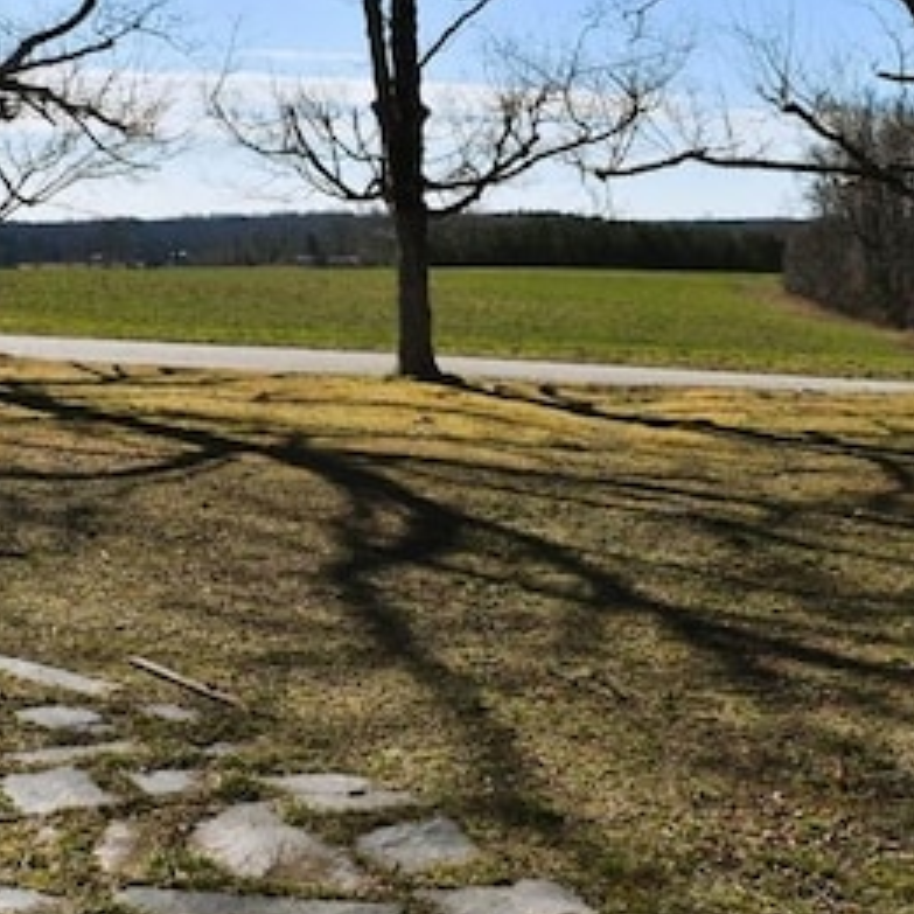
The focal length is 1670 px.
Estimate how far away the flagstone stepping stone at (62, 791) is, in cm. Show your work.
Edge pixels: (6, 798), (99, 785)
Actual span ≈ 23.9 cm
Span in the image = √((99 - 6)² + (798 - 785)²) = 94 px
Distance from the camera = focal length × actual span / span in the image = 1670 × 23.9 / 94 = 424.6 cm
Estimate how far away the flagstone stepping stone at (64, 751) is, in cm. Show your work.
Edge pixels: (8, 760), (136, 749)
Actual span ≈ 35.4 cm
Span in the image = √((136 - 8)² + (760 - 749)²) = 128 px
Distance from the camera = focal length × actual span / span in the image = 1670 × 35.4 / 128 = 461.9 cm
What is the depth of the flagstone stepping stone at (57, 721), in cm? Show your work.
Edge pixels: (15, 714), (108, 723)
Actual span ≈ 27.7 cm
Span in the image = √((108 - 15)² + (723 - 714)²) = 93 px
Distance from the camera = focal length × actual span / span in the image = 1670 × 27.7 / 93 = 497.4 cm
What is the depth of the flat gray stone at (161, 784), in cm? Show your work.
Edge pixels: (134, 785), (203, 779)
Actual span ≈ 18.0 cm
Span in the image = √((203 - 134)² + (785 - 779)²) = 69 px
Distance from the camera = focal length × actual span / span in the image = 1670 × 18.0 / 69 = 435.7 cm
